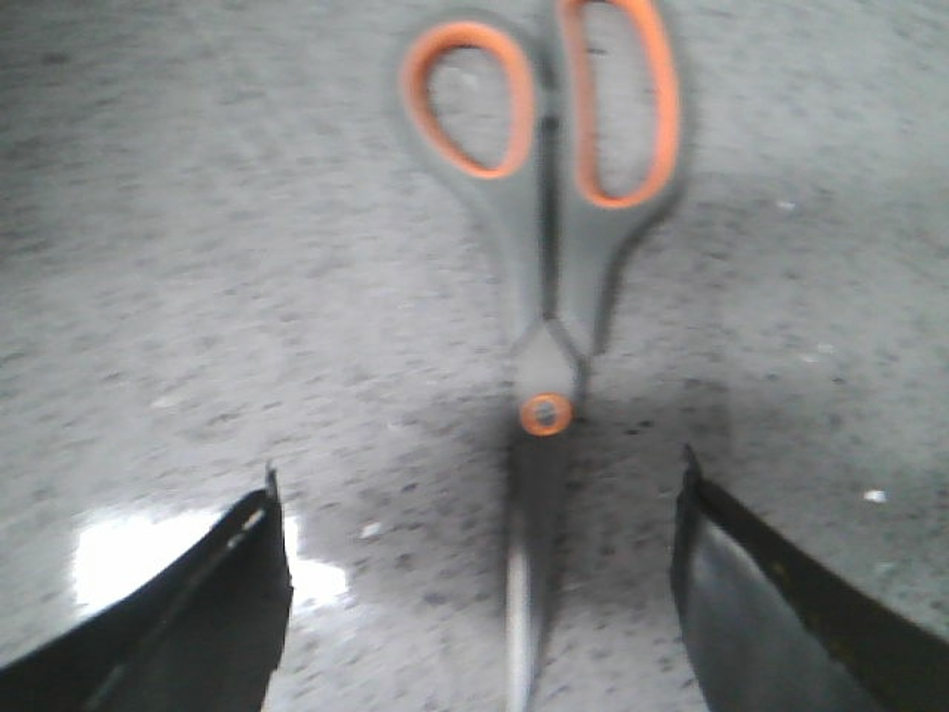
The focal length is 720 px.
how far is the scissors away from the gripper tips
Tell me briefly.

97 mm away.

